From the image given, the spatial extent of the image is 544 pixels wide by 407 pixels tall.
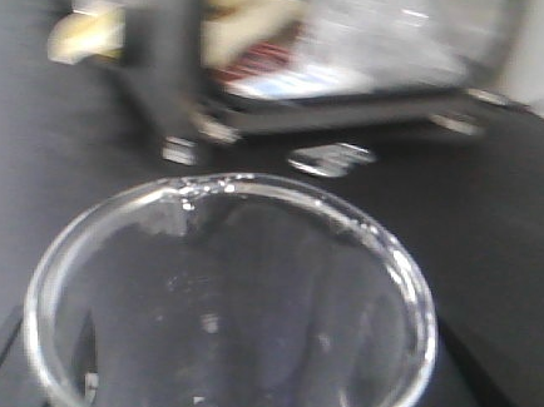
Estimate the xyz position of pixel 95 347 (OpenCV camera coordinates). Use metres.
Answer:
(-0.031, 0.026, 0.109)

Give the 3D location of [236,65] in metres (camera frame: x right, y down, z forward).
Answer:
(-0.036, -0.139, 0.620)

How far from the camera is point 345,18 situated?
726mm

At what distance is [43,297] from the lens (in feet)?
0.315

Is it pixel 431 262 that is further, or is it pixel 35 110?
pixel 35 110

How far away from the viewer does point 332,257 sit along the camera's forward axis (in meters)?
0.121

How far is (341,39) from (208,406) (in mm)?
655

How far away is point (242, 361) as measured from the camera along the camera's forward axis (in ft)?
0.429

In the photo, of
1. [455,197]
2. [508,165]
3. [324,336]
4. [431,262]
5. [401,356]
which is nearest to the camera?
[401,356]

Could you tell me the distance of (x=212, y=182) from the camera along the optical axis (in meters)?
0.127

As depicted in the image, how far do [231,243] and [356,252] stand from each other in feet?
0.085

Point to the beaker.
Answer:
(228, 318)

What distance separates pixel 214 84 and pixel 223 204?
19.26 inches

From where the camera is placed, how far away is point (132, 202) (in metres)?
0.117

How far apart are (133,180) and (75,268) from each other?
0.494 meters

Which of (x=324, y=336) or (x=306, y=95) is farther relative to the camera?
(x=306, y=95)

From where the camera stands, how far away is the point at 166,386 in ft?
0.412

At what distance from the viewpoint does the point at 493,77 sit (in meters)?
0.773
